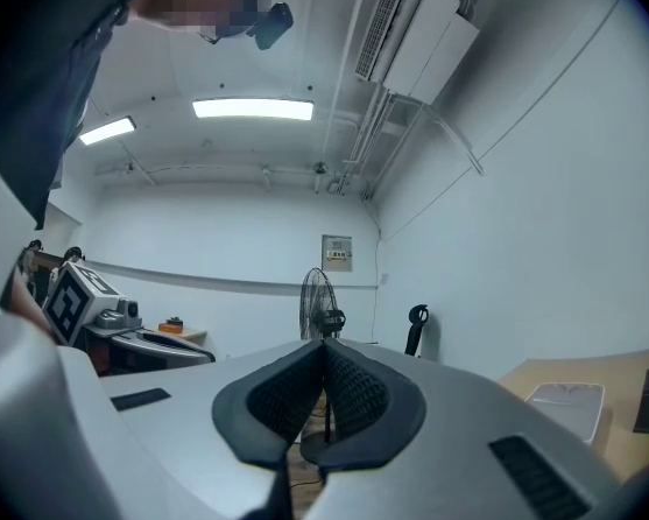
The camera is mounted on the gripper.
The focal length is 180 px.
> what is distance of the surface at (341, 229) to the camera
262.1 cm
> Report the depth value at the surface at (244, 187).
253.5 cm
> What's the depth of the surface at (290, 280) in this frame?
229.5 cm
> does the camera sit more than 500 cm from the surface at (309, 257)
no
